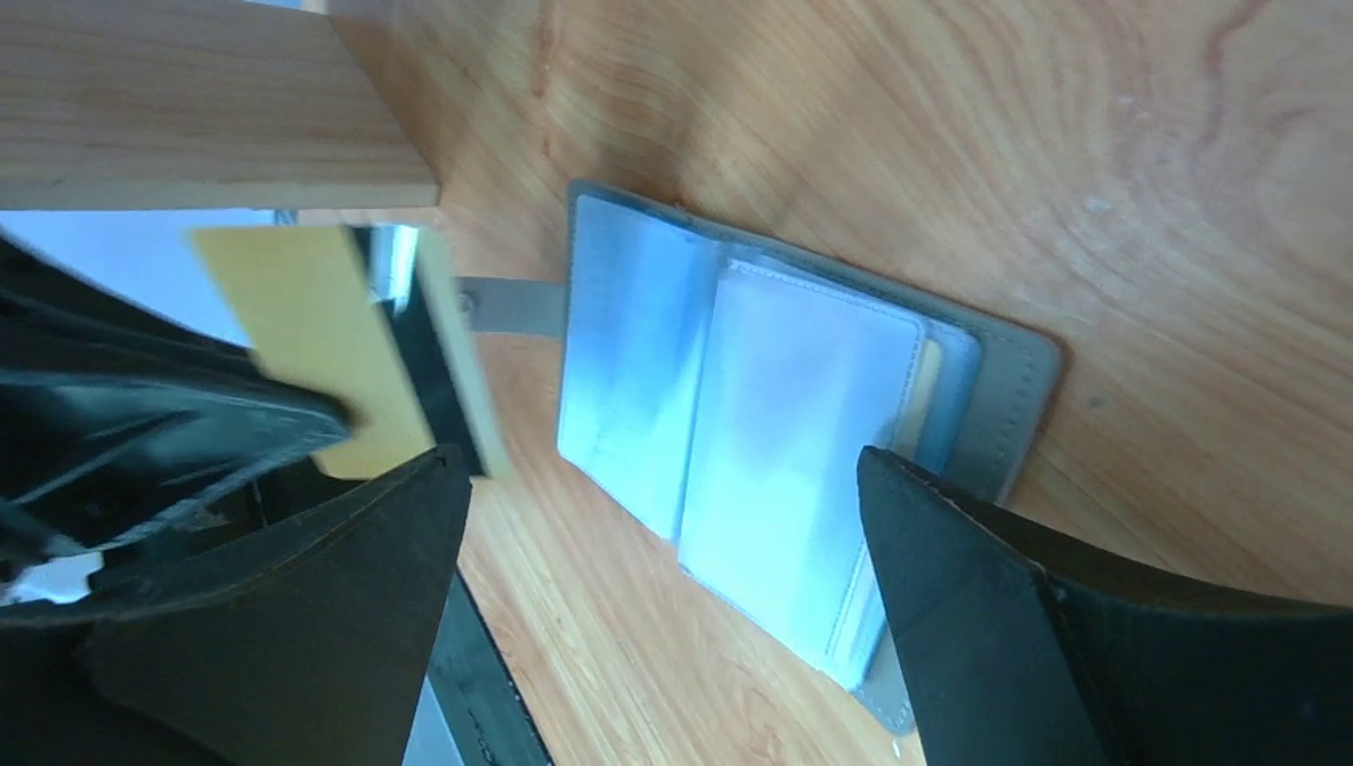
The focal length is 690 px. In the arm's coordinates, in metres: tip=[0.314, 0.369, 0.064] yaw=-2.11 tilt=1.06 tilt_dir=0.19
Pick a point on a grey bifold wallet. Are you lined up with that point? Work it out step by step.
Grey bifold wallet: pixel (650, 254)
Going straight down, the gripper lands at: (766, 432)
Offset right in the picture: about -0.043 m
Offset up in the picture: about 0.044 m
Picture right, in the arm's axes = (cos(yaw), sin(yaw)) = (cos(-2.11), sin(-2.11)) = (-0.513, -0.858)
Picture up, in the arm's axes = (-sin(yaw), cos(yaw)) = (0.858, -0.513)
Move = offset right * picture right + offset up * picture up = -0.043 * (-0.513, -0.858) + 0.044 * (0.858, -0.513) = (0.060, 0.014) m
Target = tip + move = (0.314, 0.369) + (0.060, 0.014) = (0.374, 0.383) m
Distance to move = sqrt(0.060^2 + 0.014^2) = 0.062 m
Lined up (within 0.02 m)? 0.062 >= 0.02, so no
